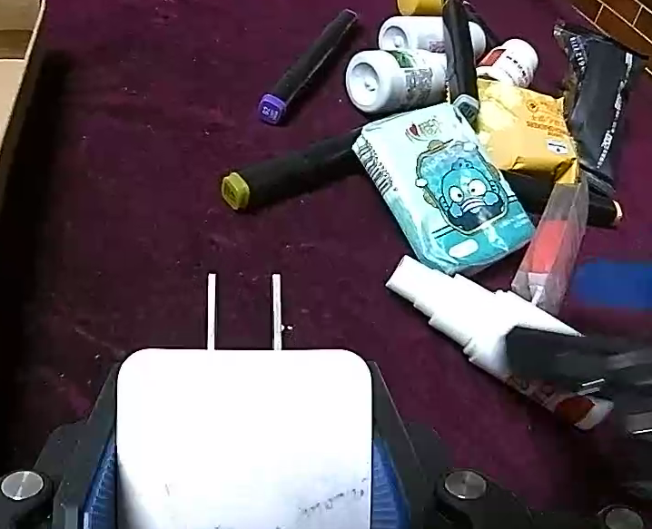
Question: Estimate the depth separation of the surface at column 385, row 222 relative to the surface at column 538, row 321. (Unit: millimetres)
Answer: 55mm.

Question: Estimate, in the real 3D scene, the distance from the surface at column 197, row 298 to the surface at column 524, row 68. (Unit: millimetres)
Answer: 253mm.

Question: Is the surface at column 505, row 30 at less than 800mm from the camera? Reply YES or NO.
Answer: YES.

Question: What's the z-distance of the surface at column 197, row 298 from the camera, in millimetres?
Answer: 193mm.

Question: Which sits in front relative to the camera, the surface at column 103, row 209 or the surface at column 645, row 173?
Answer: The surface at column 103, row 209.

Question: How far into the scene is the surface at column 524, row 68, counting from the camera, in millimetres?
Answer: 321mm.

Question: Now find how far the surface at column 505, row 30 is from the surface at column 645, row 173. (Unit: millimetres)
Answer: 186mm.

